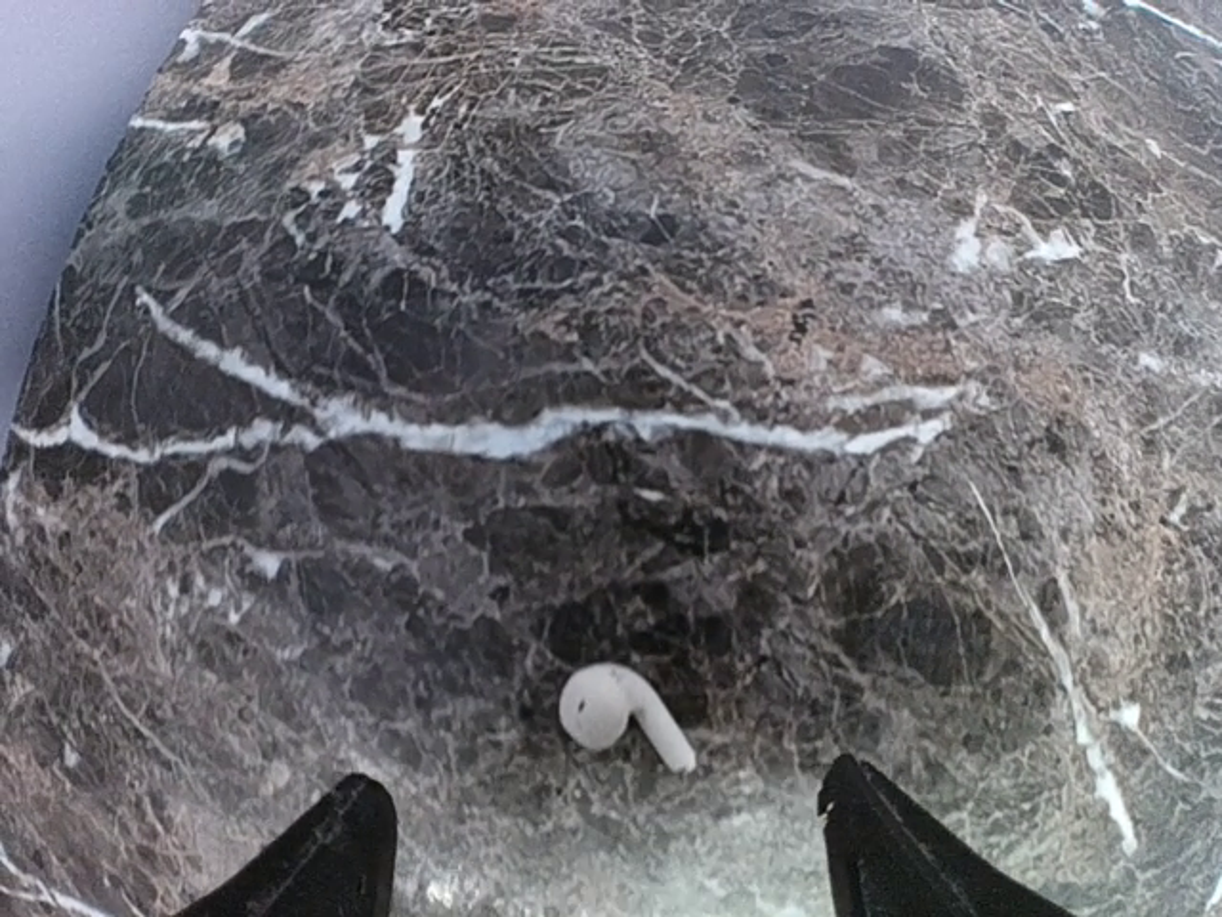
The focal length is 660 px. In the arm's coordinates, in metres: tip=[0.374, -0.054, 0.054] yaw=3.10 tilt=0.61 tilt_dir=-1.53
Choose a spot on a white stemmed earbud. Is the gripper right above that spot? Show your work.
White stemmed earbud: at (604, 692)
Where the gripper would land: (621, 748)
Gap right in the picture ≈ -0.003 m
Gap up in the picture ≈ 0.013 m
Picture right, in the arm's axes = (cos(yaw), sin(yaw)) = (cos(3.10), sin(3.10)) = (-0.999, 0.042)
Picture up, in the arm's axes = (-sin(yaw), cos(yaw)) = (-0.042, -0.999)
Move = gap right × picture right + gap up × picture up = -0.003 × (-0.999, 0.042) + 0.013 × (-0.042, -0.999) = (0.002, -0.013) m
Target = tip + move = (0.374, -0.054) + (0.002, -0.013) = (0.376, -0.067) m
Length of the move = √(0.002² + (-0.013)²) = 0.013 m
Lined up (within 0.02 m)? 0.013 < 0.02, so yes
